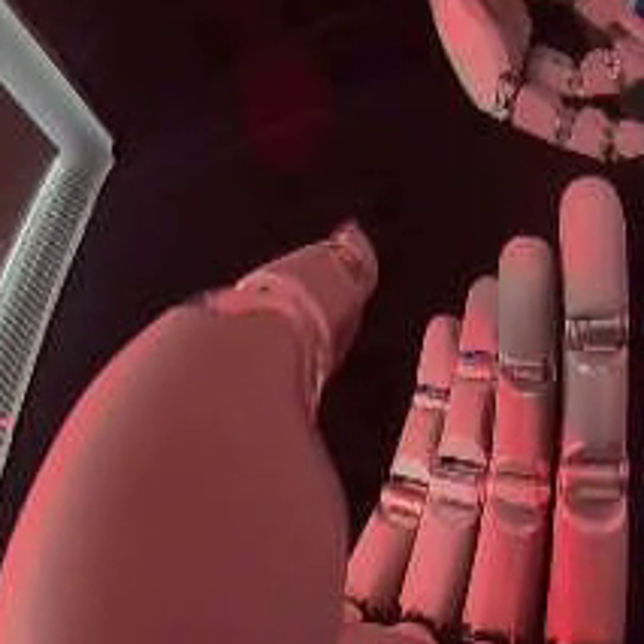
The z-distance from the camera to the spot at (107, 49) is 1.3 metres.
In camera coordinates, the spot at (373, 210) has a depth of 0.8 metres.
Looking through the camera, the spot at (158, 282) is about 1.0 metres away.
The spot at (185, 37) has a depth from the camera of 1.3 metres.
